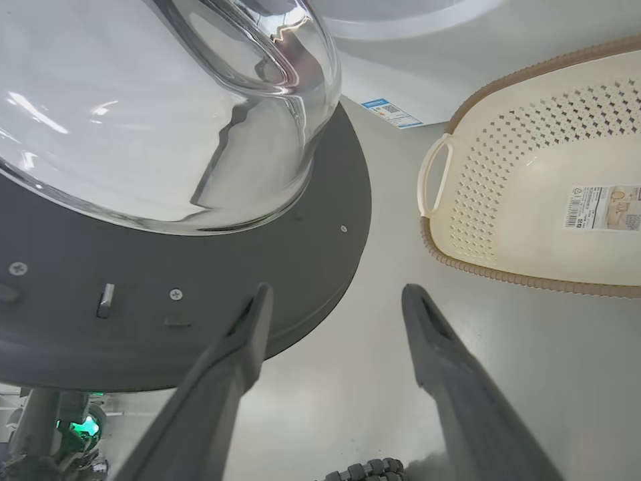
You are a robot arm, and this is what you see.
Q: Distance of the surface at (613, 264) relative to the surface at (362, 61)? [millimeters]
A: 407 mm
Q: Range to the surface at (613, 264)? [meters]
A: 0.356 m
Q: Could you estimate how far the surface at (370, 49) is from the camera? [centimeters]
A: 42.6 cm
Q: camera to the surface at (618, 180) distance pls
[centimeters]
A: 37.2 cm
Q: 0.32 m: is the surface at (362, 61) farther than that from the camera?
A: yep
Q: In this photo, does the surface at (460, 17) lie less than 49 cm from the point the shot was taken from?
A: yep
